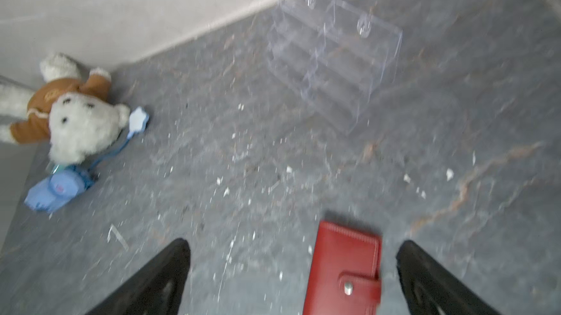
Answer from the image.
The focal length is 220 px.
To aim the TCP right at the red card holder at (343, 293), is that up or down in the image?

down

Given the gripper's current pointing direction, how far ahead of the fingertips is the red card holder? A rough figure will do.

about 3 inches

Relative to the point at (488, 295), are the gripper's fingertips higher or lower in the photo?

higher

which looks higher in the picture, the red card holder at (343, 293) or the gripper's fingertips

the gripper's fingertips

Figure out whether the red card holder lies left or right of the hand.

right

